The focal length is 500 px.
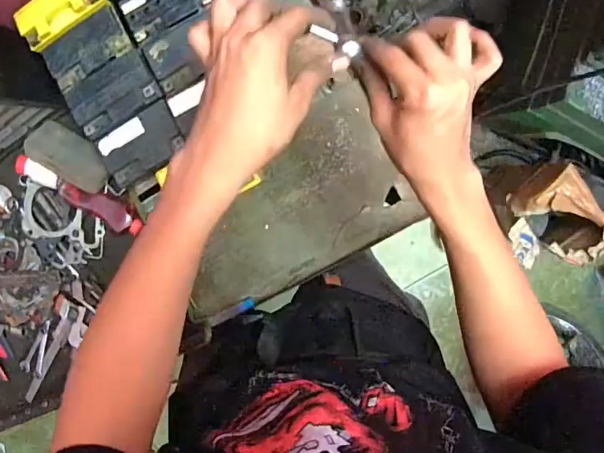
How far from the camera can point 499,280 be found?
14.91 inches

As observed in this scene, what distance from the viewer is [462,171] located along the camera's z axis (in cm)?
38.1

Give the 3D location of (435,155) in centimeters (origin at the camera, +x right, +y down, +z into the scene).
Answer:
(10.0, -5.1, 35.9)

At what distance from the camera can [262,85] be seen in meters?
0.31

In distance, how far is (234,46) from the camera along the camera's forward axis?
31.5cm

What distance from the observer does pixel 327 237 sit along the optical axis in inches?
25.68

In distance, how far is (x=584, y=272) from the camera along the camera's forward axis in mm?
1401

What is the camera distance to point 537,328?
390mm

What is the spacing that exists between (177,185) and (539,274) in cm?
142.8

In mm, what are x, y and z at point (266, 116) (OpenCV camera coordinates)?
(-23, -72, 320)

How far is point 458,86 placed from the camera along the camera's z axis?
333mm

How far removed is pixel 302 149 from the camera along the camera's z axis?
0.65 metres

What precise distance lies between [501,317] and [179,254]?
25.8cm

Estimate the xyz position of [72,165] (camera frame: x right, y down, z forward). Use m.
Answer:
(-0.308, -0.074, 0.611)
